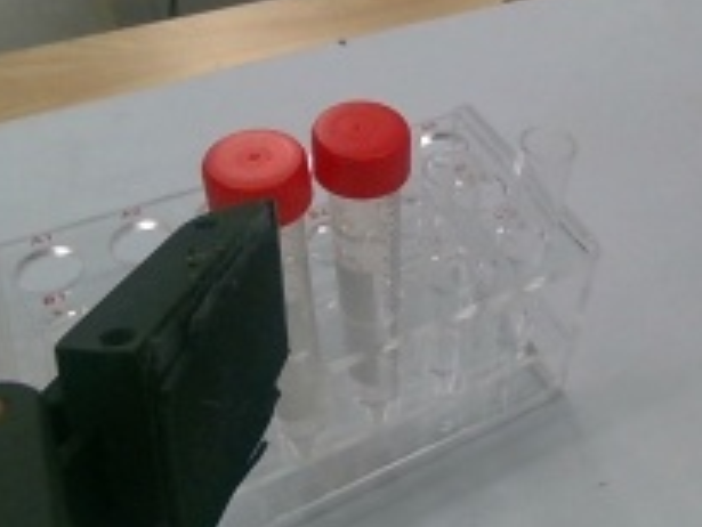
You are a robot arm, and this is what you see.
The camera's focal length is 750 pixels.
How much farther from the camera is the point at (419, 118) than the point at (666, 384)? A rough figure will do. 12 centimetres
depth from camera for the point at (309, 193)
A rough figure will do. 16 centimetres
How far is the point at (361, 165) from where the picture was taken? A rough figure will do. 15 centimetres
